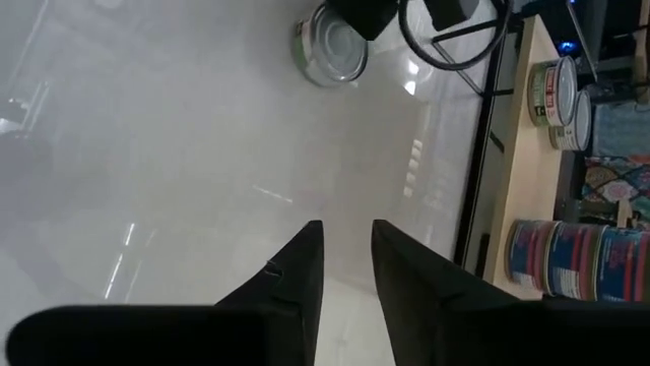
Find the distance between point x=353, y=155 and the camera.
[1] 136.9 cm
[2] 76.5 cm
[3] 42.8 cm
Answer: 3
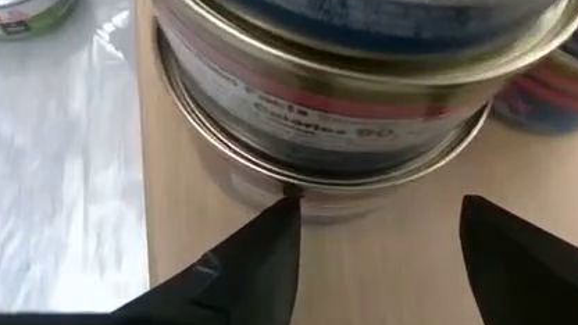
Find the distance between point x=122, y=96 and the camera.
[1] 14.7 cm
[2] 31.6 cm
Answer: 2
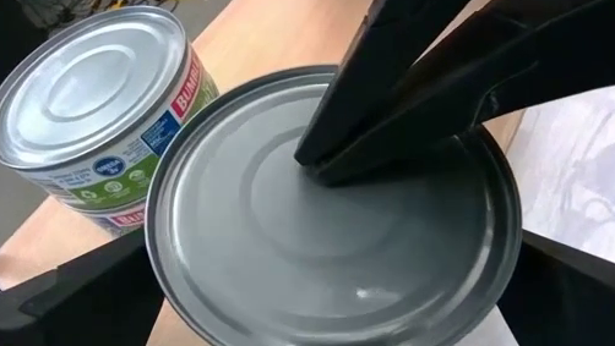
Find the distance between point x=435, y=51 and the camera.
[1] 8.4 cm
[2] 34.6 cm
[3] 17.1 cm
Answer: 1
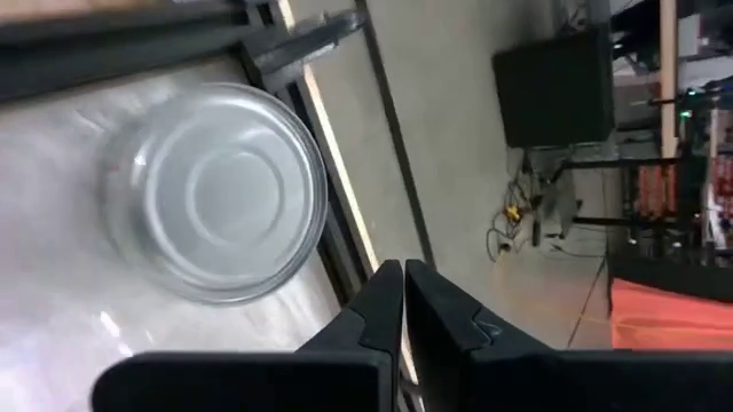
Find the distance between point x=427, y=244 and the camera.
[1] 258.4 cm
[2] 573.6 cm
[3] 385.0 cm
[4] 173.4 cm
Answer: 4
